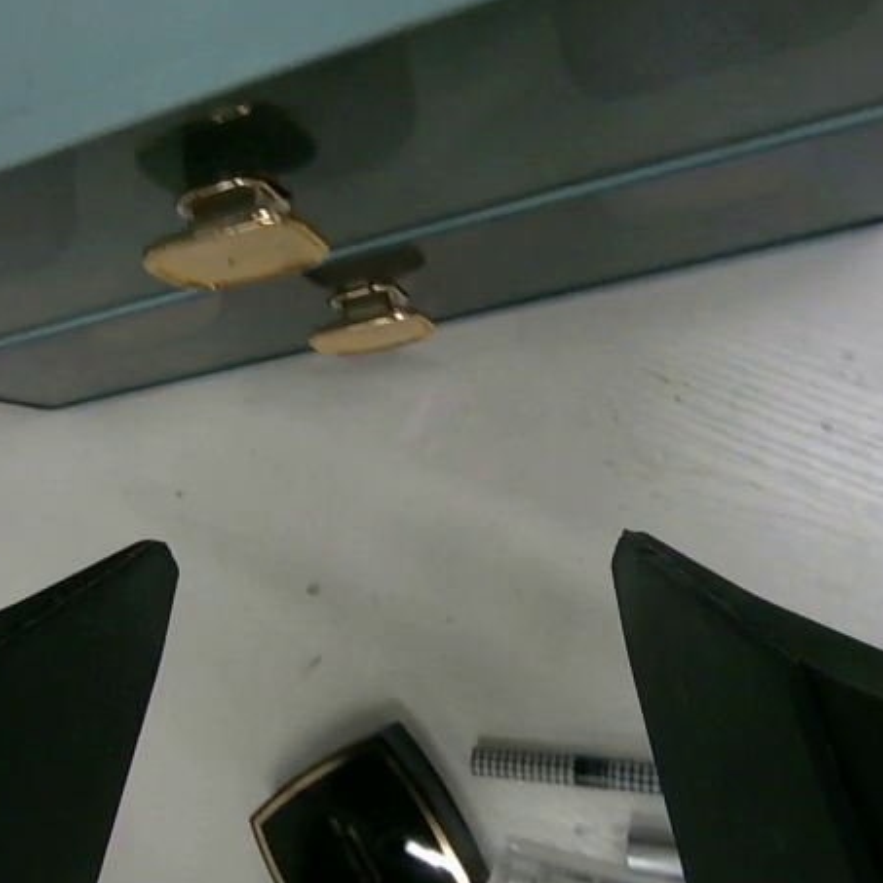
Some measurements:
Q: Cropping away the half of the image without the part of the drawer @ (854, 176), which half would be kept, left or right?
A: right
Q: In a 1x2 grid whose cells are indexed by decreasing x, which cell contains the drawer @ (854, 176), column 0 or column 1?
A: column 0
